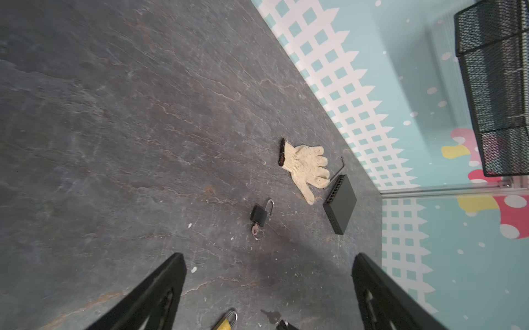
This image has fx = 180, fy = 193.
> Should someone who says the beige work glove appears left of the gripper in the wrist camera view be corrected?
yes
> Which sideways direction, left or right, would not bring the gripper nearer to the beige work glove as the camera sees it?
left
